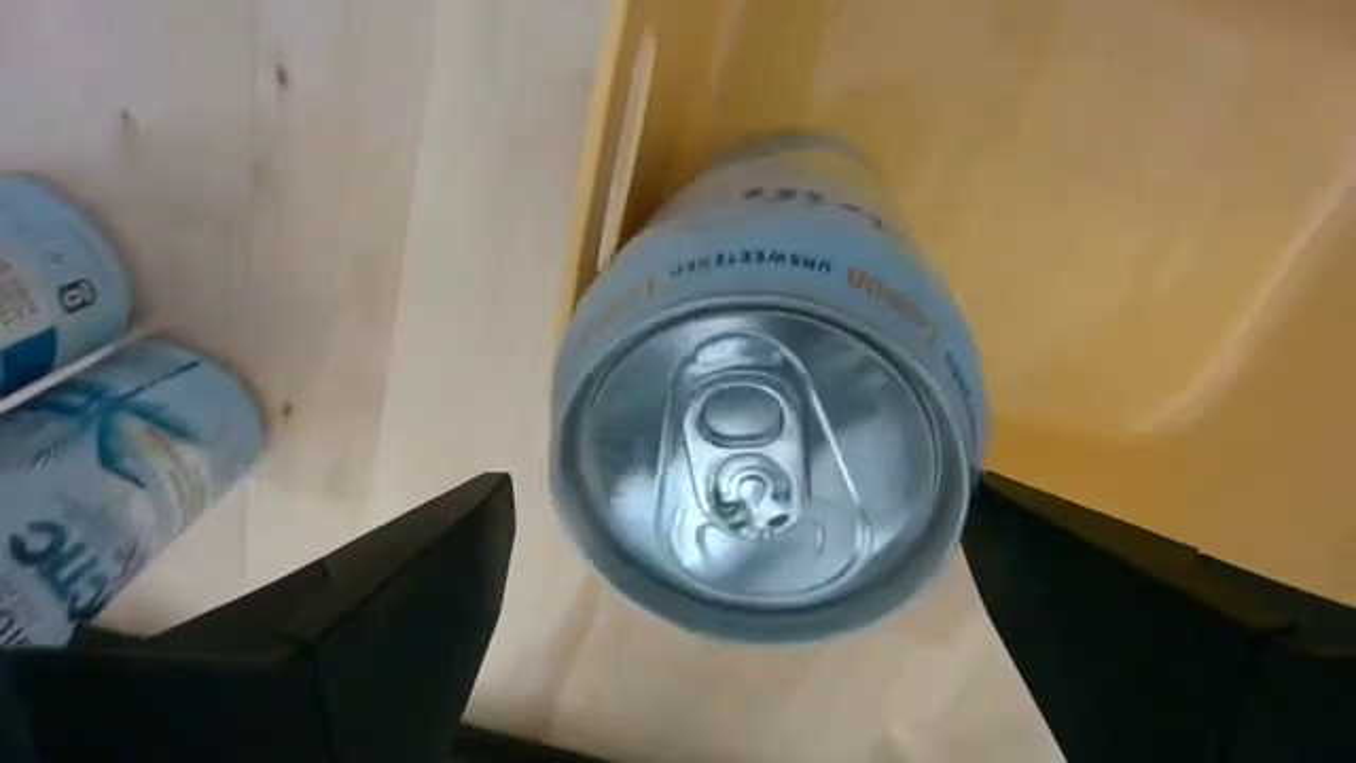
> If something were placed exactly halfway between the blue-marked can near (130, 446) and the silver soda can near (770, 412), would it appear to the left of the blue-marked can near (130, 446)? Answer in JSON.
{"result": "no"}
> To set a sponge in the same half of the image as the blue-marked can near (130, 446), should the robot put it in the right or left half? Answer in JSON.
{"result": "left"}
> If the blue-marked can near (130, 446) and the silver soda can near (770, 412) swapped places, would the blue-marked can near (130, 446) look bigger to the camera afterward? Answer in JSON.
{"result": "yes"}
